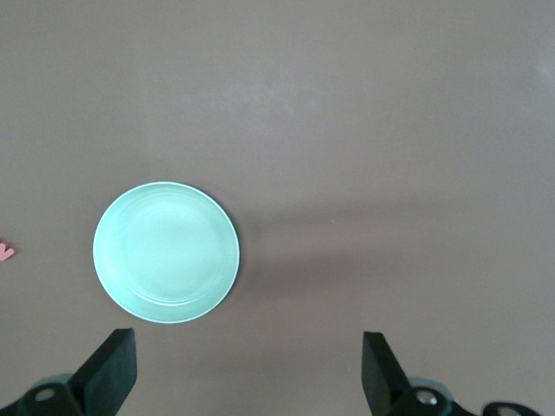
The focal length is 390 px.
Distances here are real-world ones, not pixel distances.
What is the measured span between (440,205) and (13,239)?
0.608 m

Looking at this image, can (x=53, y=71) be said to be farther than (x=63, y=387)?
Yes

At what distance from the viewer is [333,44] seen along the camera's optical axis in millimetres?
507

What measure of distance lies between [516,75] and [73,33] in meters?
0.598

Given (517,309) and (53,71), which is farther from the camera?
(517,309)

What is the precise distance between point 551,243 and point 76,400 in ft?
2.056

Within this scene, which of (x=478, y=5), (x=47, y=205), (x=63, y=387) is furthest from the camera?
(x=47, y=205)

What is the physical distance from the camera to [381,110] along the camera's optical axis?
1.709 ft

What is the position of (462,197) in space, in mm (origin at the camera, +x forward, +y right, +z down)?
(538, 259, -16)

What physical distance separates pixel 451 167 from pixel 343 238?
0.179m

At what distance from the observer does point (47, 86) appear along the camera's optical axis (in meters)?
0.515

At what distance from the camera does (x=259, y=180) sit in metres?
0.535

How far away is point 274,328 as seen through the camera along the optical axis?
567 millimetres

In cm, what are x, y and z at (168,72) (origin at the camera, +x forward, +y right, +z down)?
(51.3, -14.7, -18.2)

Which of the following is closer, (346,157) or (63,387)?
(63,387)

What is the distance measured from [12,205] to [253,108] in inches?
14.39

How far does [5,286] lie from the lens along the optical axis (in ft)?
1.830

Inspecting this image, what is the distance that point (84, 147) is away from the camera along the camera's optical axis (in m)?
0.528

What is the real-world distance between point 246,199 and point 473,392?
446 mm

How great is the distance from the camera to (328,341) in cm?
57.0

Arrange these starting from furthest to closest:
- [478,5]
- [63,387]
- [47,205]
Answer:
[47,205], [478,5], [63,387]

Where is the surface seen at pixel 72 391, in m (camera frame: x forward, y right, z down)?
(0.113, -0.060, 0.054)

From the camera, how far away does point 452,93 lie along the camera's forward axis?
517 mm
